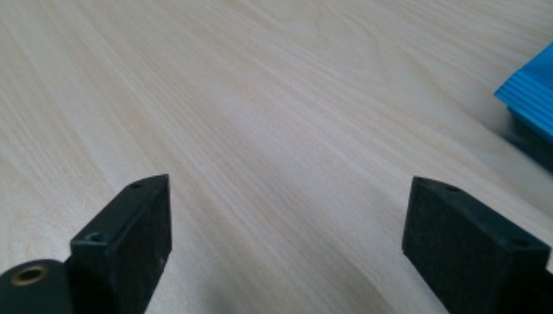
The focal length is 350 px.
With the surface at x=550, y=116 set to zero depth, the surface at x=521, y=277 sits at -2.4 inches.
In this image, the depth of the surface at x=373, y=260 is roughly 4.8 inches.
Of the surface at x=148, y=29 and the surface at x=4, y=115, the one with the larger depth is the surface at x=148, y=29.
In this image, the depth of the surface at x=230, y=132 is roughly 6.1 inches.
